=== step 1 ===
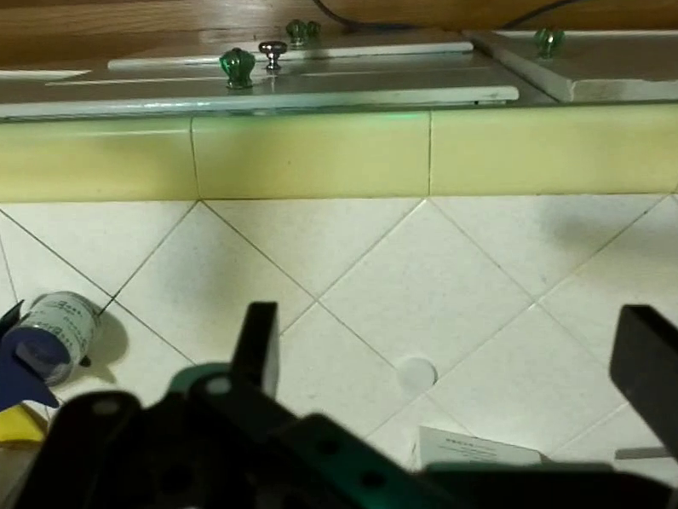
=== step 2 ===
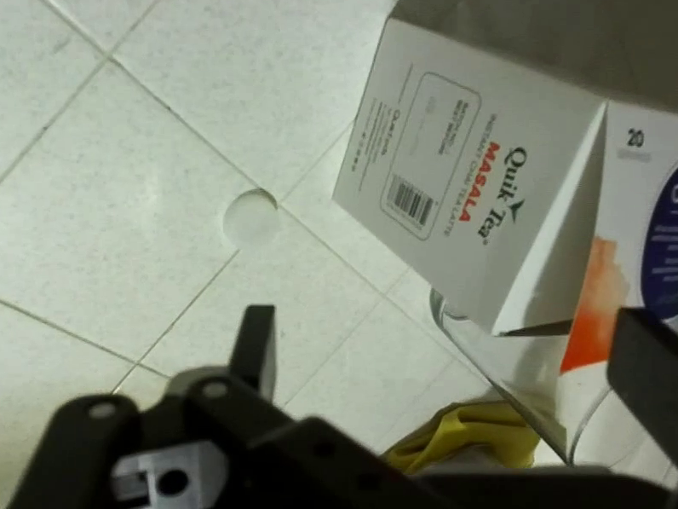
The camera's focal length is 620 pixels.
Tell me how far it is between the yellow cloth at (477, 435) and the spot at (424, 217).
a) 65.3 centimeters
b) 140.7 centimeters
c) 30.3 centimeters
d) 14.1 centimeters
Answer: c) 30.3 centimeters
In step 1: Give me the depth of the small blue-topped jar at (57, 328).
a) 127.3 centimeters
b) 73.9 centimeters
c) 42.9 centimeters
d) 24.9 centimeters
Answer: c) 42.9 centimeters
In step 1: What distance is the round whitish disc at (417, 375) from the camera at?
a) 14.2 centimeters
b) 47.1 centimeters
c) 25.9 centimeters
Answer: b) 47.1 centimeters
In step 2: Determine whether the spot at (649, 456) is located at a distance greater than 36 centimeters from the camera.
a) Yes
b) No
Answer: a) Yes
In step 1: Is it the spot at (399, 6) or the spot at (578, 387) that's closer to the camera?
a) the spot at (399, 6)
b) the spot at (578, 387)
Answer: b) the spot at (578, 387)
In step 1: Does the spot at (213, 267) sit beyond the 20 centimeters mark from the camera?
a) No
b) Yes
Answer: b) Yes
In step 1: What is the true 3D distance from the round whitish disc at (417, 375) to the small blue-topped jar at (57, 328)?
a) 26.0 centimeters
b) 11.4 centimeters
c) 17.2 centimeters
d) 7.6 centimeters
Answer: a) 26.0 centimeters
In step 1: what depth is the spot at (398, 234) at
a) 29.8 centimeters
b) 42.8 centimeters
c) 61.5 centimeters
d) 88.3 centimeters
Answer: b) 42.8 centimeters
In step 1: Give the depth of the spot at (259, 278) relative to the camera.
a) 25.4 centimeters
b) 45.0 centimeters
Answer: b) 45.0 centimeters
